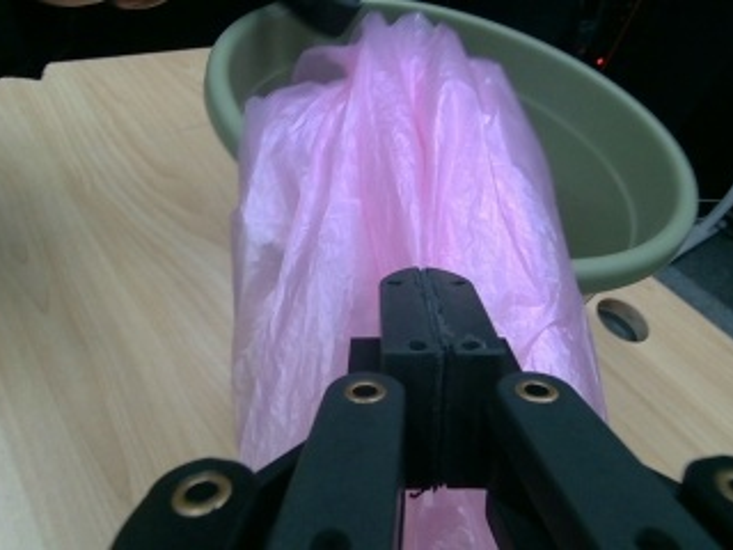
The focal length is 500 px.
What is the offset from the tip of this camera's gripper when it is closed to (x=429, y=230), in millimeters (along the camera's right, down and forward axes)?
(5, -19, 24)

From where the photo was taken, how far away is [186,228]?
15.95 inches

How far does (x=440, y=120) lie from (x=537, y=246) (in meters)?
0.055

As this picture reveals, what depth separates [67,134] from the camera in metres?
0.454

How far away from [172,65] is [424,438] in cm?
60.1

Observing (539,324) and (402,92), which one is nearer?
(539,324)

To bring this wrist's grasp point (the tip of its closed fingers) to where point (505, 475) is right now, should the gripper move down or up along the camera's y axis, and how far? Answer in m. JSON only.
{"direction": "down", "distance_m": 0.023}

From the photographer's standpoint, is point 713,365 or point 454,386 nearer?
point 454,386

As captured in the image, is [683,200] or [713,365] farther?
[713,365]

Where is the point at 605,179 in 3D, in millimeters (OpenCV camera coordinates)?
(130, -52, 265)

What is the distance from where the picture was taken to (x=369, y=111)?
0.535 ft

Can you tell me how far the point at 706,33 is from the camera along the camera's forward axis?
1.382 metres

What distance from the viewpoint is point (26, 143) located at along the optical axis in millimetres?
435

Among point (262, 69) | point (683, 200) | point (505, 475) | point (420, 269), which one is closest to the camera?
point (505, 475)

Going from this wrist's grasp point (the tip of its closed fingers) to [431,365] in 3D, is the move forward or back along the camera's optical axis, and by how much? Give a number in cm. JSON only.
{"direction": "back", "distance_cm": 3.4}

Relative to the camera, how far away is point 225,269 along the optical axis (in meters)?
0.382

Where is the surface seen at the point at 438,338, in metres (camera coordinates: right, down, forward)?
(0.012, 0.010, 0.082)

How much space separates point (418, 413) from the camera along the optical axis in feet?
0.260

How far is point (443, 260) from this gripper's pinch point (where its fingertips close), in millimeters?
22

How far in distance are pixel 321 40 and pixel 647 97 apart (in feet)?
5.692

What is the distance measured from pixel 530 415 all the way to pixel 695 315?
1.615 ft

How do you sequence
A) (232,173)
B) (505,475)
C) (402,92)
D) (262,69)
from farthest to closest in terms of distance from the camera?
(232,173) → (262,69) → (402,92) → (505,475)

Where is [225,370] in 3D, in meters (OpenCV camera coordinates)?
(-0.091, 0.062, 0.326)

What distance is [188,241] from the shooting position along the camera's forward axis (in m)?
0.395

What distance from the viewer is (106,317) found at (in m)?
0.335

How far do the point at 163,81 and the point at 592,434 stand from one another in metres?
0.587
